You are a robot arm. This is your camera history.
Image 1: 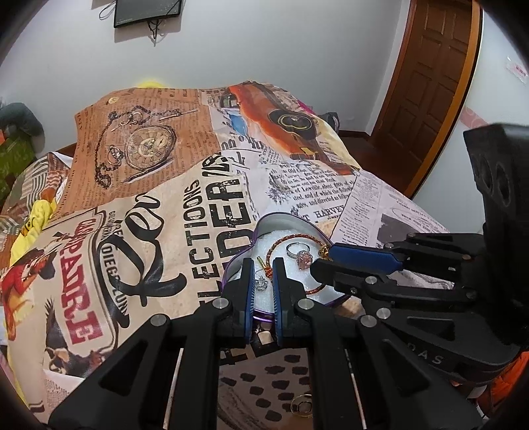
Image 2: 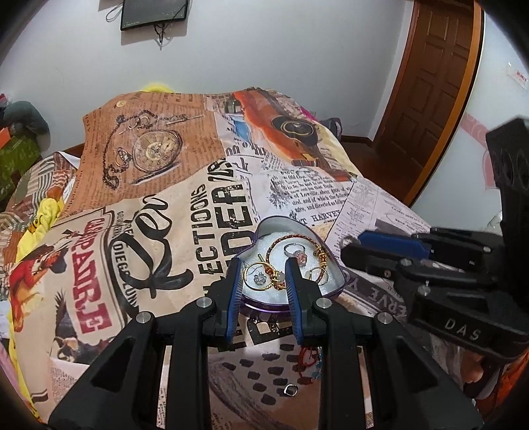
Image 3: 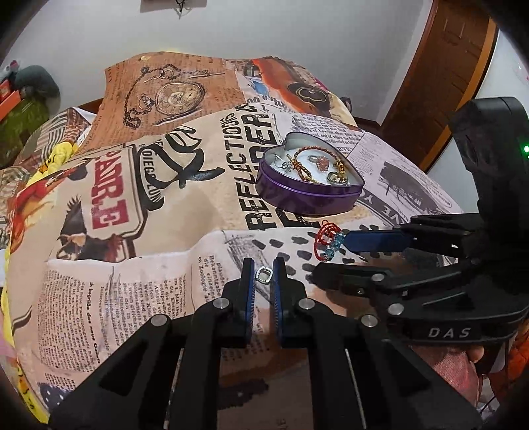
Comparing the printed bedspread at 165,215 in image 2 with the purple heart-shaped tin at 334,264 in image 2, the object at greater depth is the printed bedspread.
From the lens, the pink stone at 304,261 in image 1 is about 16.3 cm away.
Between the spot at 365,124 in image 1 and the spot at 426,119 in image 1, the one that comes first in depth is the spot at 426,119 in image 1.
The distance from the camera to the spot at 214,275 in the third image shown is 11.7 cm.
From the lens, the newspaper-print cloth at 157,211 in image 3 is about 16.2 cm away.
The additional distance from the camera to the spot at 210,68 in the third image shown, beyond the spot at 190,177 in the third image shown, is 28.4 cm.
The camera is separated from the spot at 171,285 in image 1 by 14.7 cm.
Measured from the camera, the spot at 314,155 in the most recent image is 20.7 cm away.
